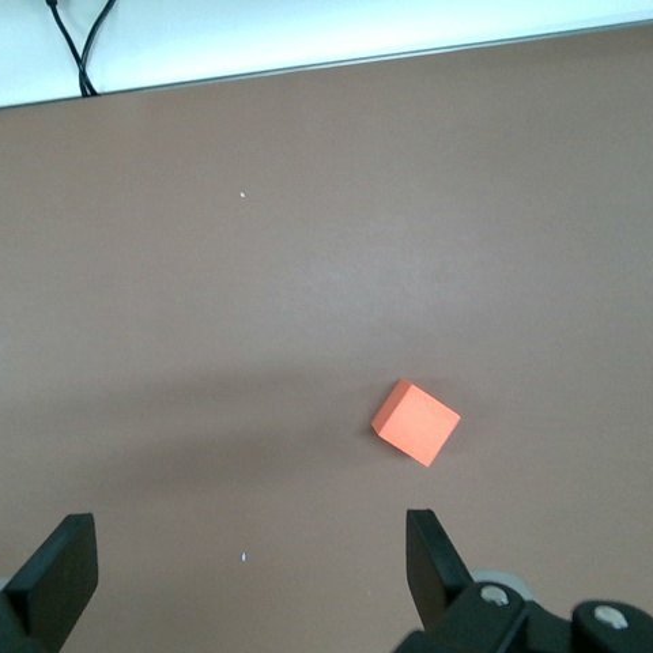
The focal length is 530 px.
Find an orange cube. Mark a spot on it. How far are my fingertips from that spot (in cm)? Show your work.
Where the fingertips would meet: at (251, 520), depth ≈ 16.4 cm
Orange cube: at (414, 422), depth ≈ 52.5 cm
Forward = object depth - fingertip depth = 52.5 - 16.4 = 36.1 cm
Right of the fingertips ≈ 13.8 cm
Down from the fingertips ≈ 3.4 cm
Total distance = sqrt(forward^2 + right^2 + down^2) = sqrt(36.1^2 + 13.8^2 + 3.4^2) = 38.8 cm
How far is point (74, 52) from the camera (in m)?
0.588
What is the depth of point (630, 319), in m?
0.573
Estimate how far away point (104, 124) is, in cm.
59.5
